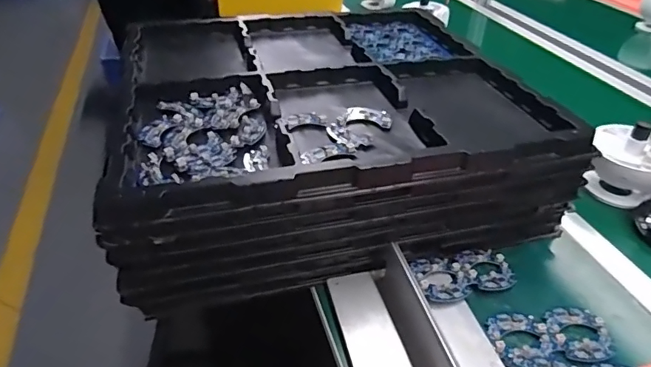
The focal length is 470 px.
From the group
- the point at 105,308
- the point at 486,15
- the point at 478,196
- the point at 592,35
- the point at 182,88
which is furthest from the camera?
the point at 592,35

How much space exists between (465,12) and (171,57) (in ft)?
3.707

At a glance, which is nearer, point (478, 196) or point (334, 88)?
point (478, 196)

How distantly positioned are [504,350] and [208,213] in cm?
31.6

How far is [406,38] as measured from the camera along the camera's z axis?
81.6 cm

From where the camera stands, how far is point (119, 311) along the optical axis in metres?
1.179

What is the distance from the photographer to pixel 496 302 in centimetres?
50.7

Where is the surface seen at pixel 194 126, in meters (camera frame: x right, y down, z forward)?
(-0.153, -0.066, 0.560)

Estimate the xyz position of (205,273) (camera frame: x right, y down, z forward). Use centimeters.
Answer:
(-12.2, 9.2, 48.1)

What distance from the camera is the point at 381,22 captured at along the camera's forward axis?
2.864 ft

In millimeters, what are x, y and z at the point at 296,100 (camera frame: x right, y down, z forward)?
(-40, -115, 660)

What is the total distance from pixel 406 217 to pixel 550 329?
18.6cm

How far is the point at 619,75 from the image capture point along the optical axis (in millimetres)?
1185

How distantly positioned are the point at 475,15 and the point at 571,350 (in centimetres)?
133.0

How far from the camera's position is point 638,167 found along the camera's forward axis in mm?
626

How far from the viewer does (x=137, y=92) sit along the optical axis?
593 millimetres

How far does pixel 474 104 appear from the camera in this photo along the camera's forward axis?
0.599 metres

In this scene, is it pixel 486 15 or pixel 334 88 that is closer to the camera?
pixel 334 88

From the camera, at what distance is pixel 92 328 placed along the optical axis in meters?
1.161

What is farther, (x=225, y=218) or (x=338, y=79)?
(x=338, y=79)

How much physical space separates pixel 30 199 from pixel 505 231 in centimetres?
160.0

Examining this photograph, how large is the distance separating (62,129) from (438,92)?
1797 mm

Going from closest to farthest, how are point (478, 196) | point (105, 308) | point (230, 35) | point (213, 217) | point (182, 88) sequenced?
1. point (213, 217)
2. point (478, 196)
3. point (182, 88)
4. point (230, 35)
5. point (105, 308)
